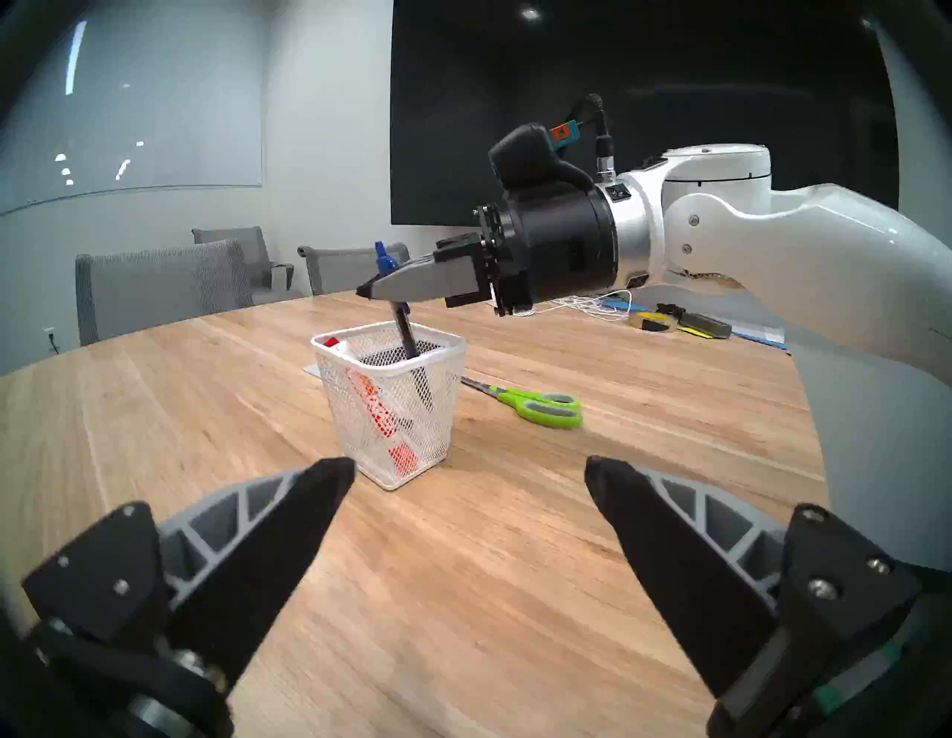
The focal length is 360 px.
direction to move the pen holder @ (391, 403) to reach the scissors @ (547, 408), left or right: right
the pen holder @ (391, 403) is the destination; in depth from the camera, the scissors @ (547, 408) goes closer
